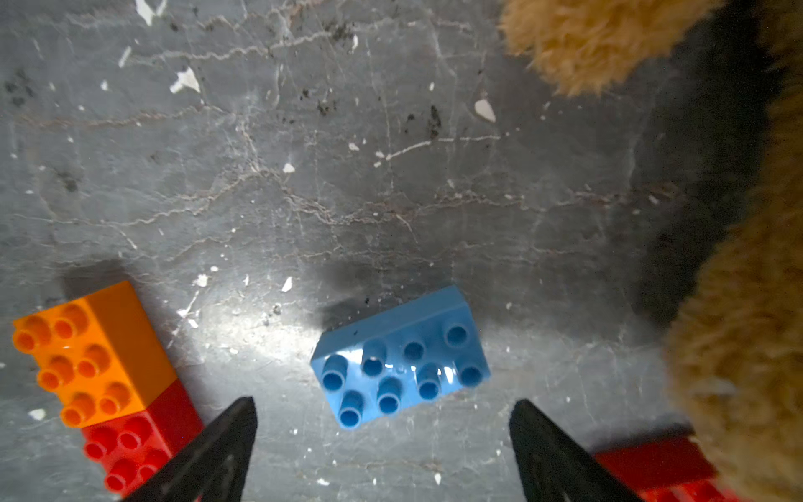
To guide a person at the camera from the blue lego brick at (408, 354) to the part-built block at (132, 443), do I say go right or left?
left
In a mirror-image copy of this photo, is the blue lego brick at (408, 354) to the left or right of the part-built block at (132, 443)?
left
Seen from the wrist camera, if the arm fetches the small orange lego brick at (93, 346) and brings it back to the gripper's starting point, is the trip out a move to the left?
yes
